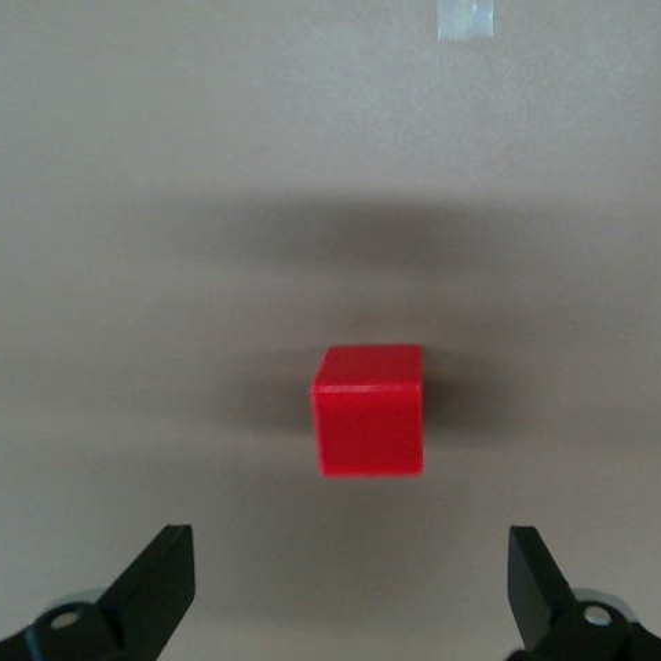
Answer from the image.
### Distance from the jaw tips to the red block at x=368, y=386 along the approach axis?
7.4 cm

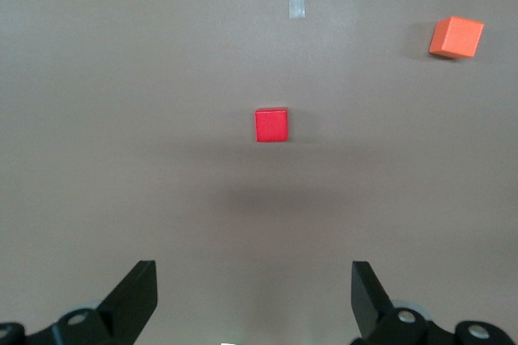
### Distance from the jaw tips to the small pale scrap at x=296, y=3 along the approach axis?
37.2 cm

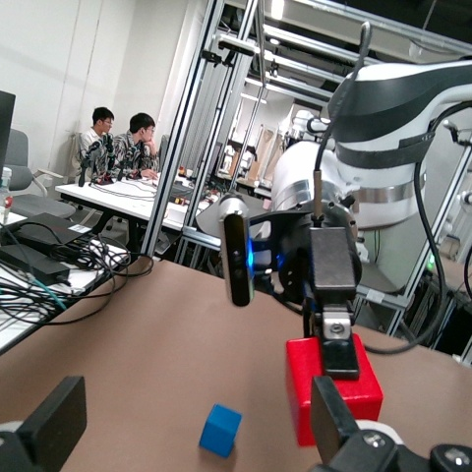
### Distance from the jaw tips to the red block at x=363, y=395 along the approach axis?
11.7 cm

